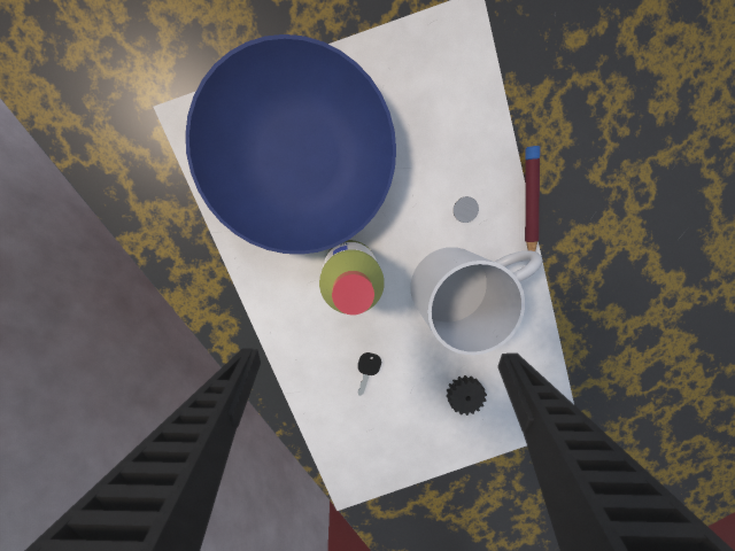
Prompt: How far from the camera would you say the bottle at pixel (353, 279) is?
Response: 24.1 cm.

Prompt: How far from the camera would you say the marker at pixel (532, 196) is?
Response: 33.3 cm.

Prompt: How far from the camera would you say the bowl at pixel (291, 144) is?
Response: 31.4 cm.

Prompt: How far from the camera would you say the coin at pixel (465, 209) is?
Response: 34.1 cm.

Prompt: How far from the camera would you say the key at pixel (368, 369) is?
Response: 37.1 cm.

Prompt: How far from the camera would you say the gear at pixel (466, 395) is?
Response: 37.5 cm.

